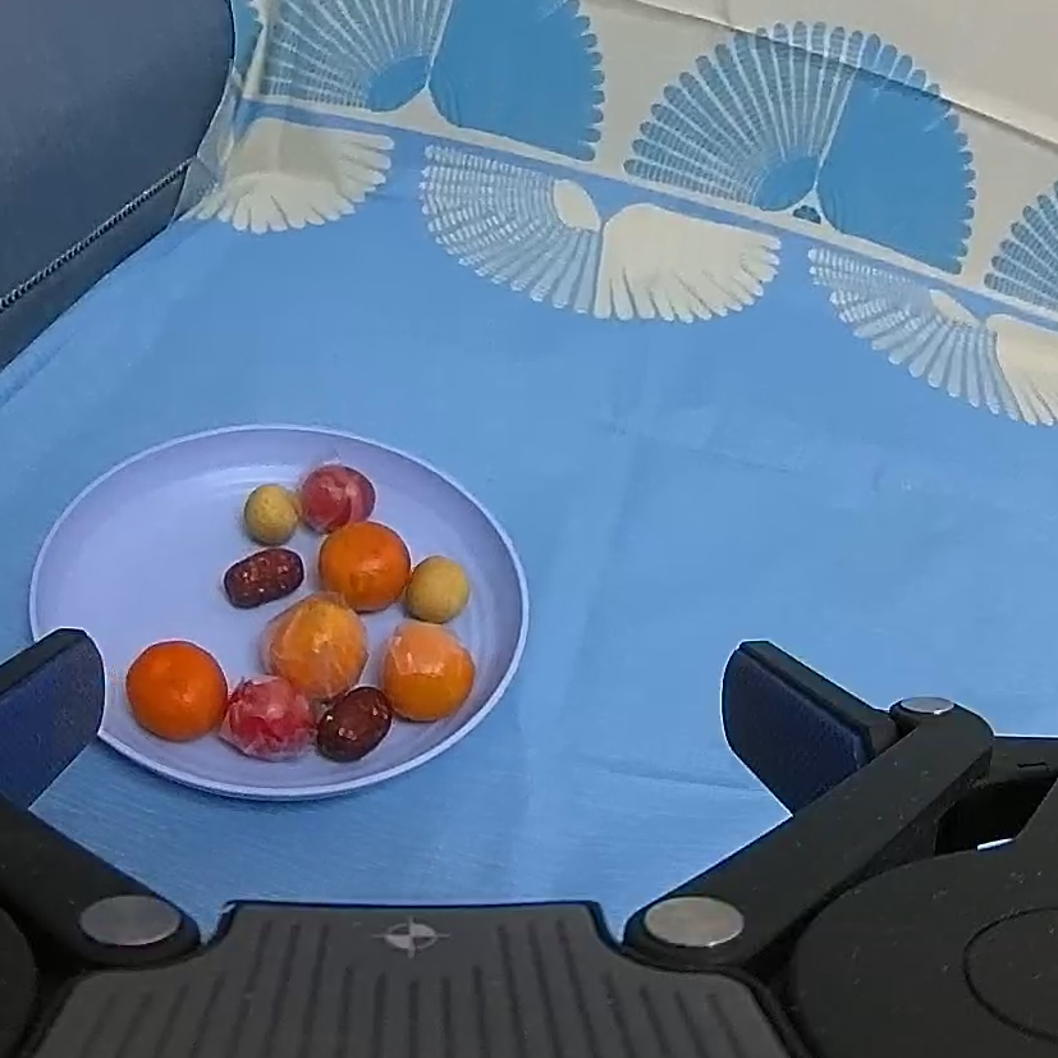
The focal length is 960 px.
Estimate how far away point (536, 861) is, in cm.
30.6
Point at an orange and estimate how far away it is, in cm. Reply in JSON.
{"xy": [177, 690], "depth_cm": 32.3}
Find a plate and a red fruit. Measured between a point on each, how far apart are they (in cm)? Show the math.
Plate: pixel (134, 557), depth: about 40.1 cm
Red fruit: pixel (269, 719), depth: about 31.7 cm
Offset in the image plane: about 8.3 cm
Depth offset = 40.1 - 31.7 = 8.4 cm
Straight-line distance = sqrt(offset in the image plane^2 + depth offset^2) = sqrt(8.3^2 + 8.4^2) = 11.8 cm
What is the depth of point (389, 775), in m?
0.314
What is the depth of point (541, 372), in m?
0.552
